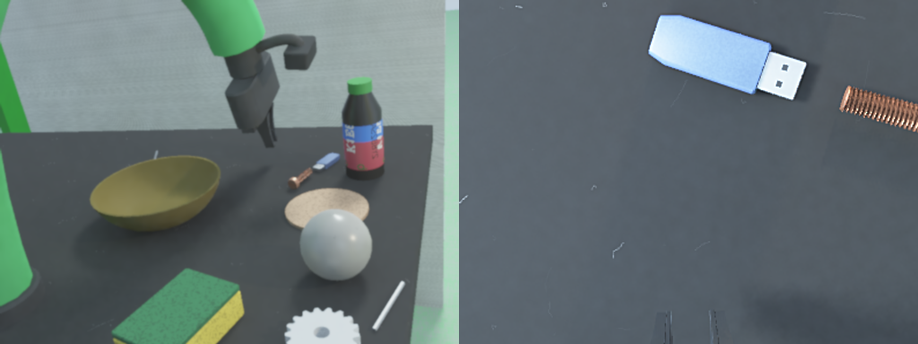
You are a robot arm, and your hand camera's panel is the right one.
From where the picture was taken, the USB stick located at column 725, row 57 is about 14.1 cm away.
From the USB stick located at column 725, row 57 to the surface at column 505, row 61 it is 8.3 cm.
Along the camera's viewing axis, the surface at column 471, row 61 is 16.9 cm out.
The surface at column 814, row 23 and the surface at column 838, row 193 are 5.4 cm apart.
